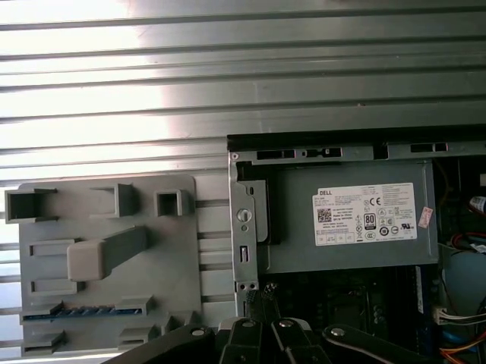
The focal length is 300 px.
Q1. Hey, how wide's the power supply at (350, 220) in centimeters? Tell me briefly.
A1. Something like 7.7 centimetres.

Q2. How long is the power supply at (350, 220) in reality in centimeters? Tell me briefly.
A2. 11.4 centimetres.

Q3. Distance of the grey fixture at (106, 227) from the lens in centimeters? Answer in a sentence.
A3. Its depth is about 37.0 centimetres.

